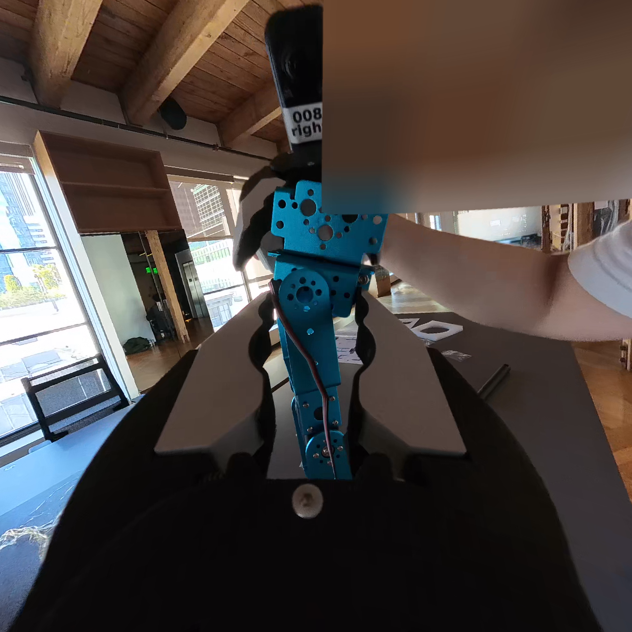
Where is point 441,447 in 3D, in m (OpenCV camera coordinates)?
(0.030, 0.031, 0.063)

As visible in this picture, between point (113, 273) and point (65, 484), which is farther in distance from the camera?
point (113, 273)

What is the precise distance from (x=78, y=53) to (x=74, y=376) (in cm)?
238.5

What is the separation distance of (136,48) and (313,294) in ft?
11.941

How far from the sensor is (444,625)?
3.7cm

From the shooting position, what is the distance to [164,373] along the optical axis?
3038 mm

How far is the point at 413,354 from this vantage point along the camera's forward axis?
90 mm

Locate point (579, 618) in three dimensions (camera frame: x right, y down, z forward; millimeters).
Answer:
(40, 46, 40)

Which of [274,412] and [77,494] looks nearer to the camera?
[77,494]

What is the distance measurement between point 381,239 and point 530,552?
0.112 m

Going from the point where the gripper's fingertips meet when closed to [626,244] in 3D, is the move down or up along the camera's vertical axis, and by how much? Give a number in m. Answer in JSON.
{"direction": "up", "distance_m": 0.044}

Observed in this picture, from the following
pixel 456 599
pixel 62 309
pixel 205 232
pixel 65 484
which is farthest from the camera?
pixel 205 232

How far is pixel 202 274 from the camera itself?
3.898 m

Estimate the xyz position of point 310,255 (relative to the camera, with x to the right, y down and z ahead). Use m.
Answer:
(-0.003, -0.031, 0.135)

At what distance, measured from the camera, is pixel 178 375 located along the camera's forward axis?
83 mm

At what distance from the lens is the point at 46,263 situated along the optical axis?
8.589 feet

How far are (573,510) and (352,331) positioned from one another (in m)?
0.769

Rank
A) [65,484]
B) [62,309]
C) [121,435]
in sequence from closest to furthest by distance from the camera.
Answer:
[121,435] < [65,484] < [62,309]

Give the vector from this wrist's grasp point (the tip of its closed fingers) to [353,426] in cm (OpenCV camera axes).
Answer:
(1.2, 4.7, -7.5)

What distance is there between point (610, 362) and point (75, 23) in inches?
187.48

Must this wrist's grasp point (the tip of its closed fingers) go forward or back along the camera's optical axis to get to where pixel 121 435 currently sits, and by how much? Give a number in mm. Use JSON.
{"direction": "back", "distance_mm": 87}

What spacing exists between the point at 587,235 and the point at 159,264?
18.232ft

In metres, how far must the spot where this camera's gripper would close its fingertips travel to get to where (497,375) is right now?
0.525

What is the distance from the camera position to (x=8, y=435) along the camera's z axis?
234.6cm

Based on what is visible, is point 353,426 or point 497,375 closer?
point 353,426

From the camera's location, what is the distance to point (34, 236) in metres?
2.549

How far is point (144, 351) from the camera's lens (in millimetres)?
3421
